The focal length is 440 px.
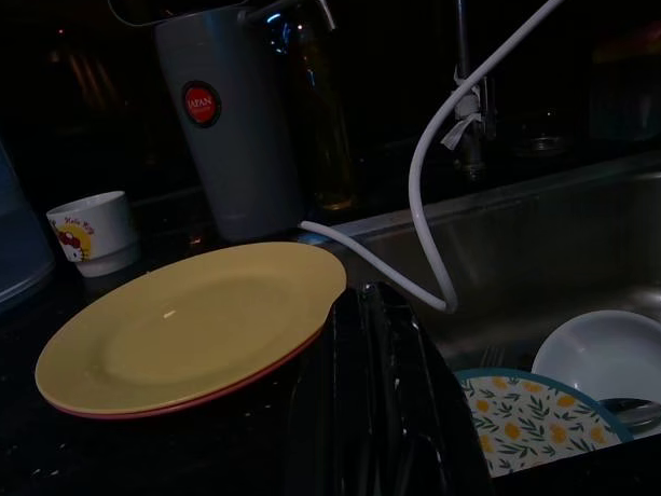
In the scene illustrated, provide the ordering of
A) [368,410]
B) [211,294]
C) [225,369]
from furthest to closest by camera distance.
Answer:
[211,294] > [225,369] > [368,410]

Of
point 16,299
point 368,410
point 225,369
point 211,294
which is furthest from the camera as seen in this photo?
point 16,299

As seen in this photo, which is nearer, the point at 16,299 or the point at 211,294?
the point at 211,294

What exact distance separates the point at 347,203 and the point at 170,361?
344 mm

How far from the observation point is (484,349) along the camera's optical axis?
1.968ft

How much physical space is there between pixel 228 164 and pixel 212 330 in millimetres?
226

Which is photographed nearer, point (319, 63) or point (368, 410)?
point (368, 410)

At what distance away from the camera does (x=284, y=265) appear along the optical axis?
38.7cm

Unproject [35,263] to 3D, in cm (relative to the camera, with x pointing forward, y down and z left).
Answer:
(51.4, 1.8, 34.4)

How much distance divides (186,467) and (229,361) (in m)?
0.074

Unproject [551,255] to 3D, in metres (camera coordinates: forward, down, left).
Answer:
(0.586, 0.009, -0.296)

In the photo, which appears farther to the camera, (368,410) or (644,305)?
(644,305)

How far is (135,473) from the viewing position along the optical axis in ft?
0.714

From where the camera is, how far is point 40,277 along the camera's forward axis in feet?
1.676

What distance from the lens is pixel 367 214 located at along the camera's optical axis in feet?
1.869

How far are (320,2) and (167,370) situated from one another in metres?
0.322

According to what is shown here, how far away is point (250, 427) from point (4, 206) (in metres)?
0.429

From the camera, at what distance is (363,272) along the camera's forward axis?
0.539 m

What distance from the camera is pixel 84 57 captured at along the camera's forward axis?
0.561 meters

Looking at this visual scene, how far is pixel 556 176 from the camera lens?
0.578 m

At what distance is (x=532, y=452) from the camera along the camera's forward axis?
42.0 cm

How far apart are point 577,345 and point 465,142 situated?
11.29 inches

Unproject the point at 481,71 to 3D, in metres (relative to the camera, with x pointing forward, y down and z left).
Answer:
(0.451, -0.182, -0.156)
